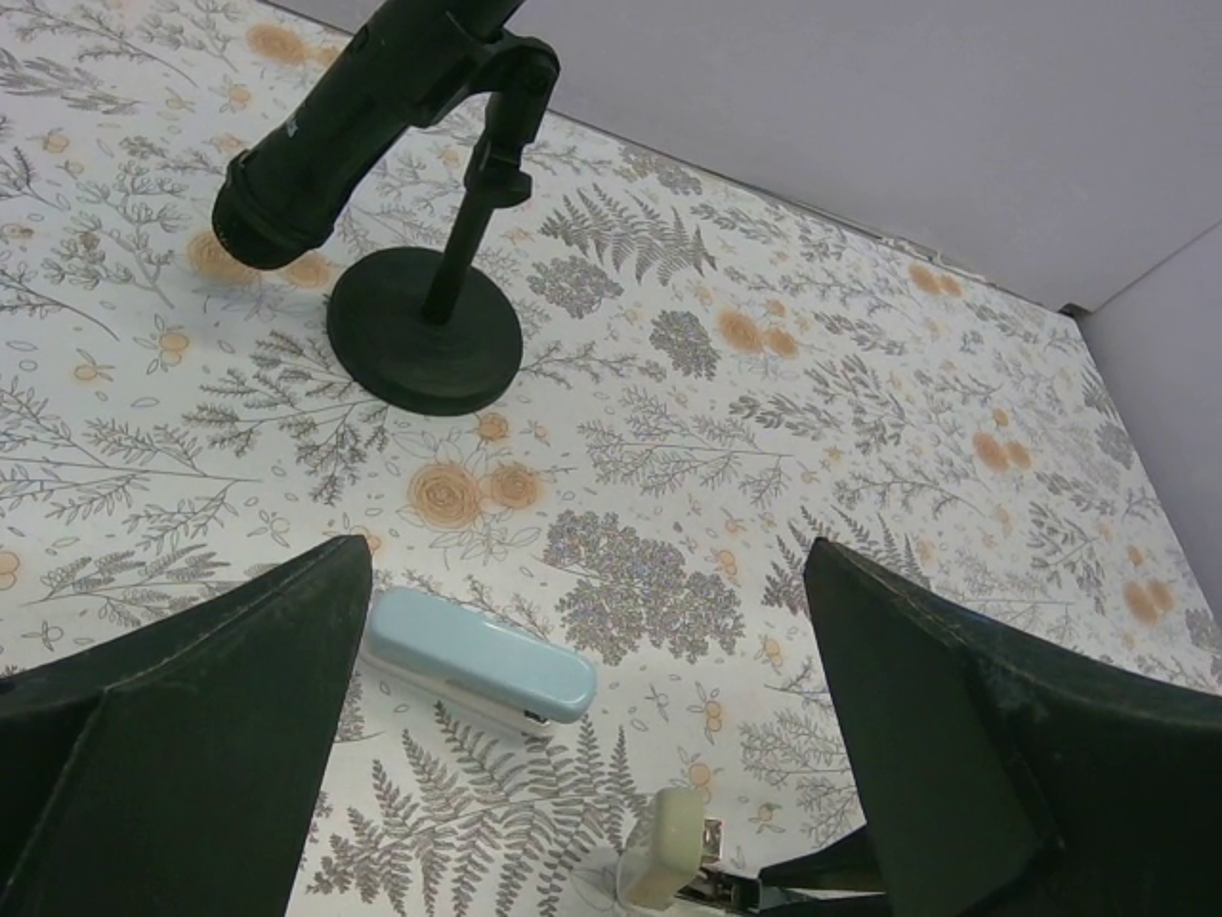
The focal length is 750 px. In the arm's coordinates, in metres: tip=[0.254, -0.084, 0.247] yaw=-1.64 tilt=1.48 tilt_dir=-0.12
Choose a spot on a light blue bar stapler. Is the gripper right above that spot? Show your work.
Light blue bar stapler: at (527, 682)
Where the gripper would land: (354, 771)
Offset right in the picture: about 0.058 m
Offset up in the picture: about 0.033 m
Picture right, in the arm's axes = (cos(yaw), sin(yaw)) = (cos(-1.64), sin(-1.64)) = (-0.069, -0.998)
Picture up, in the arm's axes = (-sin(yaw), cos(yaw)) = (0.998, -0.069)
Move = offset right * picture right + offset up * picture up = 0.058 * (-0.069, -0.998) + 0.033 * (0.998, -0.069) = (0.029, -0.060) m
Target = tip + move = (0.254, -0.084) + (0.029, -0.060) = (0.283, -0.144) m
Distance to move = sqrt(0.029^2 + (-0.060)^2) = 0.067 m
Lined up (within 0.02 m)? 0.067 >= 0.02, so no
